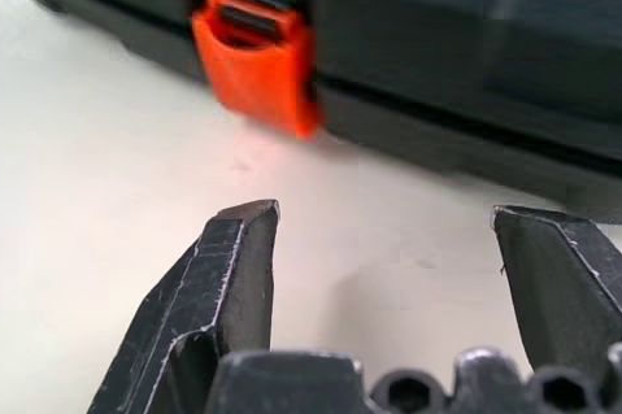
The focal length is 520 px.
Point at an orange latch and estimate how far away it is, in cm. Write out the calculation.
Location: (253, 48)
Opposite edges: (195, 42), (312, 79)
Size in pixels = sqrt((312 - 195)^2 + (79 - 42)^2) = 123 px
True size ≈ 3.1 cm
Depth = focal length * true size / size in pixels = 520 * 3.1 / 123 = 13.1 cm
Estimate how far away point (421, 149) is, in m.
0.129
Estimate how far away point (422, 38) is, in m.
0.098
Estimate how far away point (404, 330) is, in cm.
11.5
